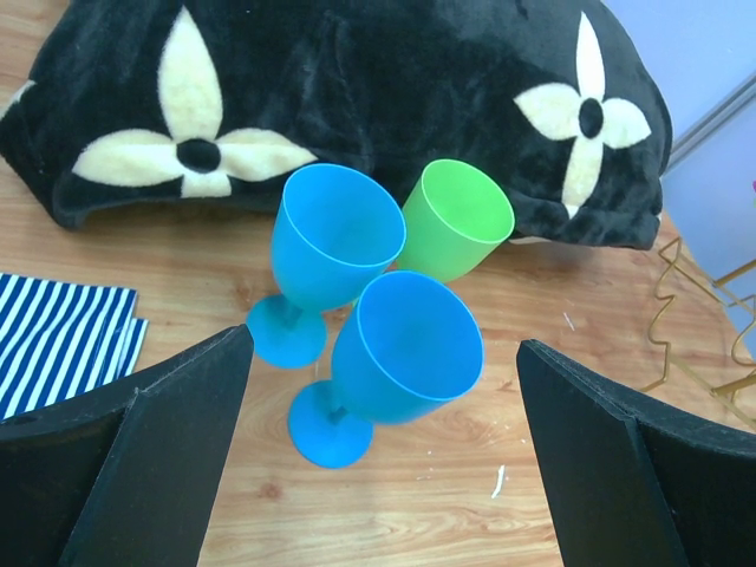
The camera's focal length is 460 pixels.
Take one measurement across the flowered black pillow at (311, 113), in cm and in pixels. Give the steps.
True size ~ 61.0 cm
Edge pixels: (9, 103), (671, 126)
Size in pixels = sqrt((671 - 9)**2 + (126 - 103)**2) = 662 px
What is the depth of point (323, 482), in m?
0.36
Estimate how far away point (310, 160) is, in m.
0.37
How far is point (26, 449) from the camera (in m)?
0.06
